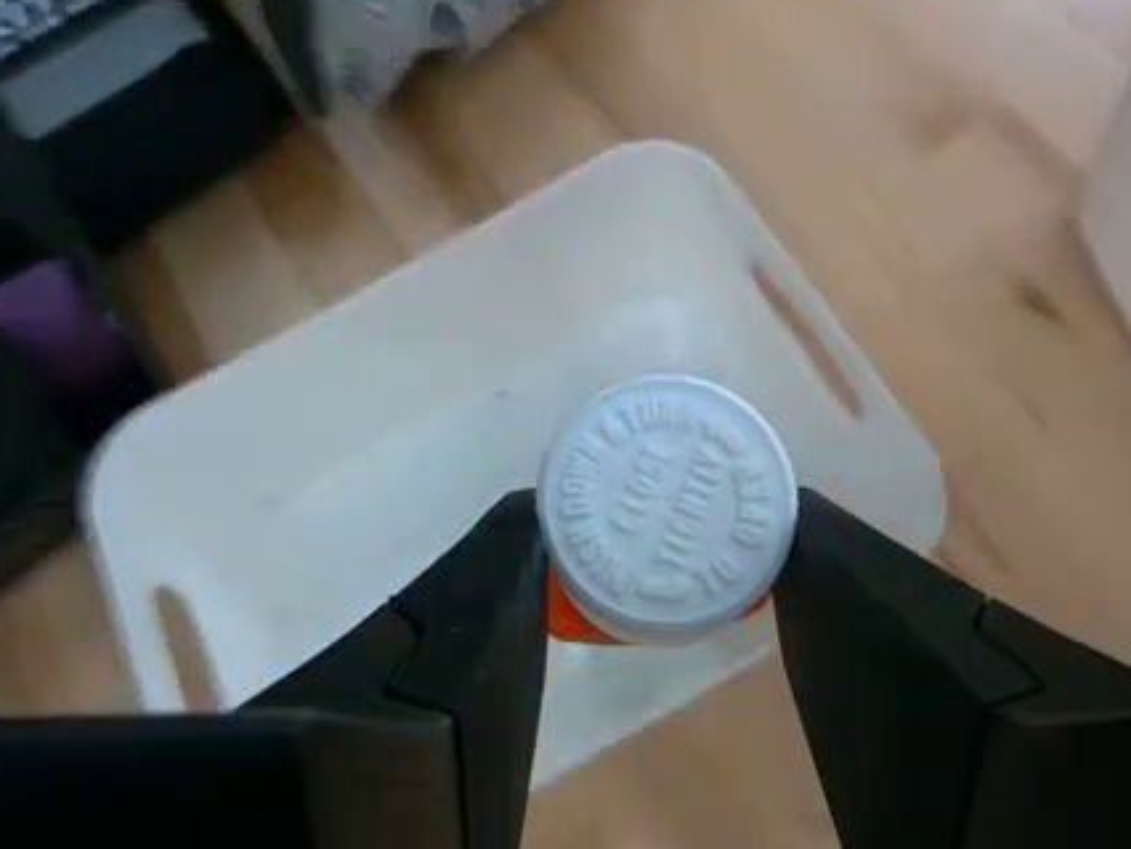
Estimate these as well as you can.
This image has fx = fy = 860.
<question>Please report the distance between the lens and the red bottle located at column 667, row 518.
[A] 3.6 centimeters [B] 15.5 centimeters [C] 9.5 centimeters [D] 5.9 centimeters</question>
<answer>C</answer>
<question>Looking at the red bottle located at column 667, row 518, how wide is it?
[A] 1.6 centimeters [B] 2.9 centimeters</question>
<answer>B</answer>
